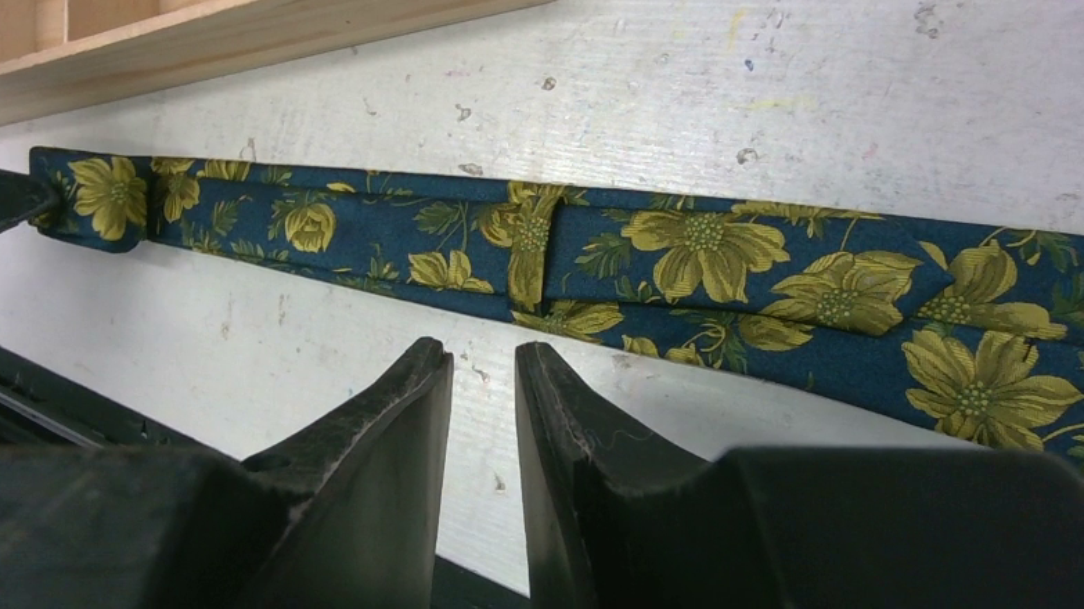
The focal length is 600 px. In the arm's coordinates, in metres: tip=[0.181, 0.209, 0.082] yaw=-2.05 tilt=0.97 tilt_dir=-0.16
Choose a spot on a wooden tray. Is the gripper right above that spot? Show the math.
Wooden tray: pixel (92, 47)
Where the gripper would land: (567, 332)
Error right in the picture ≈ -0.209 m
Error up in the picture ≈ 0.124 m
Picture right, in the arm's axes = (cos(yaw), sin(yaw)) = (cos(-2.05), sin(-2.05)) = (-0.461, -0.887)
Picture up, in the arm's axes = (-sin(yaw), cos(yaw)) = (0.887, -0.461)
Move = error right × picture right + error up × picture up = -0.209 × (-0.461, -0.887) + 0.124 × (0.887, -0.461) = (0.206, 0.128) m
Target = tip + move = (0.181, 0.209) + (0.206, 0.128) = (0.387, 0.337) m
Length of the move = √(0.206² + 0.128²) = 0.243 m
Lined up (within 0.02 m)? 0.243 ≥ 0.02, so no
